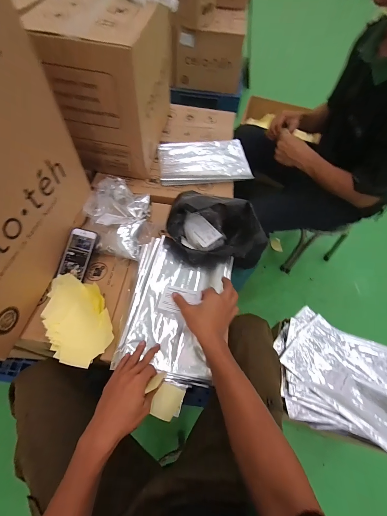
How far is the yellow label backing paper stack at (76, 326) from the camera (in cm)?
51.4
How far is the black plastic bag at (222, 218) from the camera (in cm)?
57.4
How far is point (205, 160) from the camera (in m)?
0.798
